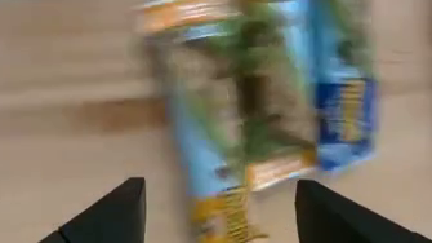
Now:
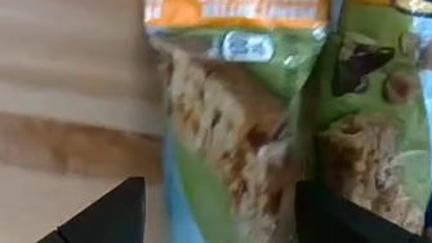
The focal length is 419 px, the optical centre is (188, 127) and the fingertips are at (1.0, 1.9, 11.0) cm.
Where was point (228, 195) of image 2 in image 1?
[213, 111]
